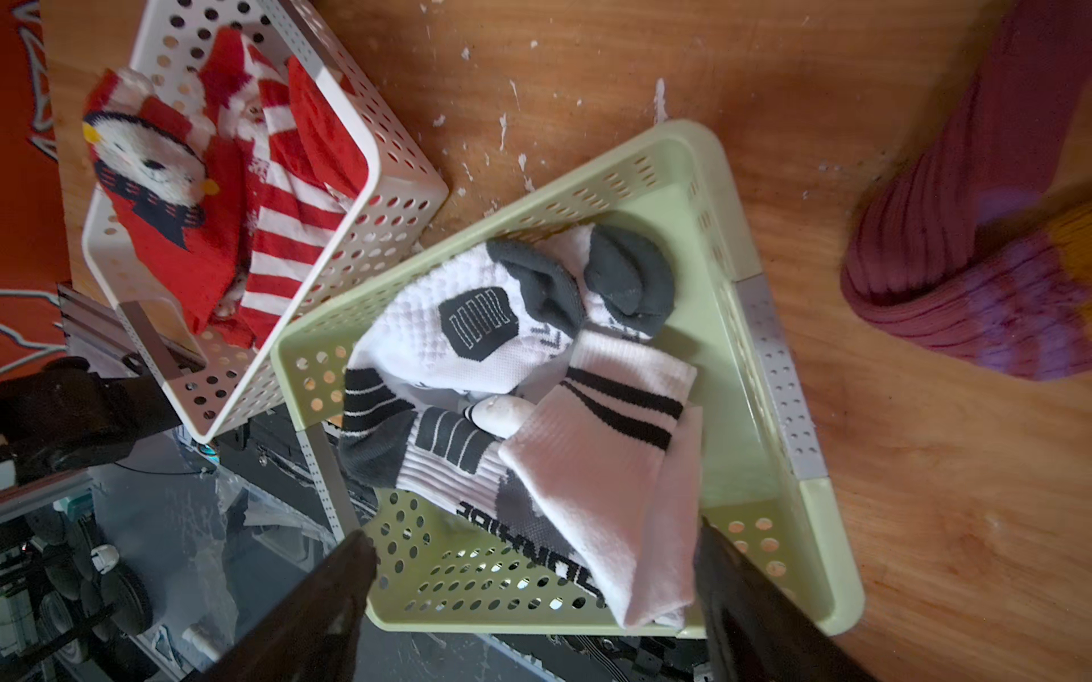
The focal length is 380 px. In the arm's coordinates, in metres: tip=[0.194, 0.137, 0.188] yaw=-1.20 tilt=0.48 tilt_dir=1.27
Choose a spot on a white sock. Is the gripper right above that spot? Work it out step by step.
White sock: at (589, 446)
Spot straight below the gripper: (627, 386)
Offset right in the picture ~ -0.011 m
Offset up in the picture ~ -0.019 m
Picture right, in the arm's axes = (cos(yaw), sin(yaw)) = (cos(-1.20), sin(-1.20)) = (0.362, -0.932)
Picture up, in the arm's axes = (-sin(yaw), cos(yaw)) = (0.932, 0.362)
Move = offset right * picture right + offset up * picture up = -0.011 * (0.362, -0.932) + (-0.019) * (0.932, 0.362) = (-0.022, 0.003) m
New position = tip + move = (0.194, 0.137) + (-0.022, 0.003) = (0.172, 0.140) m
Distance to move = sqrt((-0.022)**2 + 0.003**2) = 0.022 m
Lined up (within 0.02 m)? 0.022 >= 0.02, so no
